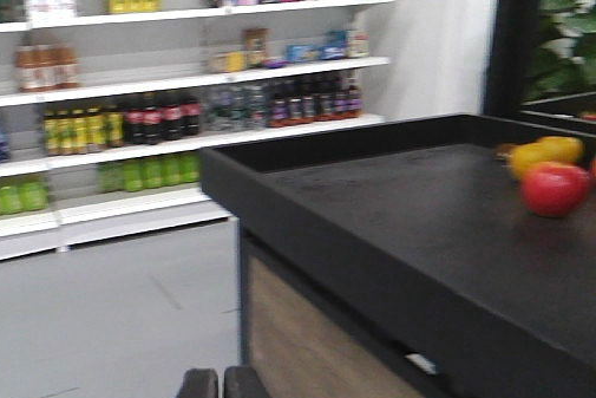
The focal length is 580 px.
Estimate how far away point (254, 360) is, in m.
1.35
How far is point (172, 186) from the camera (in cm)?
309.5
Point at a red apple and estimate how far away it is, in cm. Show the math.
Pixel: (555, 188)
Edge pixels: (555, 162), (555, 216)
Apparent span = 216 − 162 = 54 px
Real span ≈ 8.6 cm
Distance = focal length × real span / apparent span = 580 × 8.6 / 54 = 92.4 cm
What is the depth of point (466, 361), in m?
0.59
